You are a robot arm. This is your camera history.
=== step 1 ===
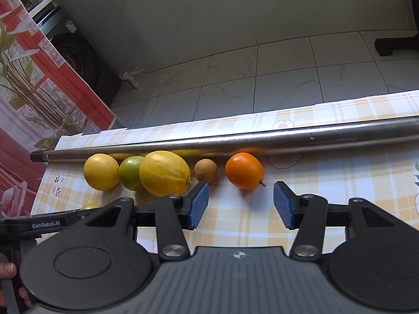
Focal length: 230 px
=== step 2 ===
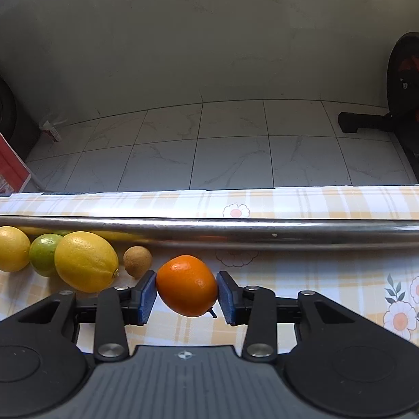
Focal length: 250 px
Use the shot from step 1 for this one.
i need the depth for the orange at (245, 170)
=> Roughly 21.8 centimeters from the viewpoint.
